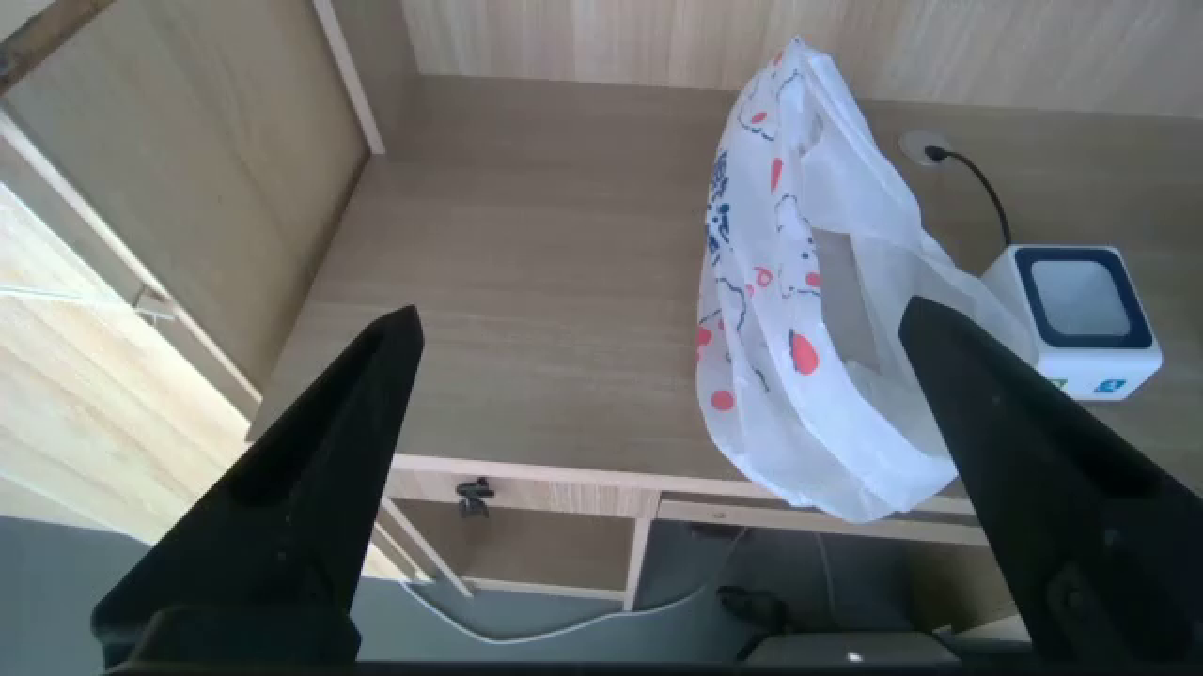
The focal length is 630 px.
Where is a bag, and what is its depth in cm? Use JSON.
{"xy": [820, 429], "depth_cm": 38.4}
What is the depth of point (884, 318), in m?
0.504
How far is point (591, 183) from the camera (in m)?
0.601
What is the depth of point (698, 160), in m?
0.620
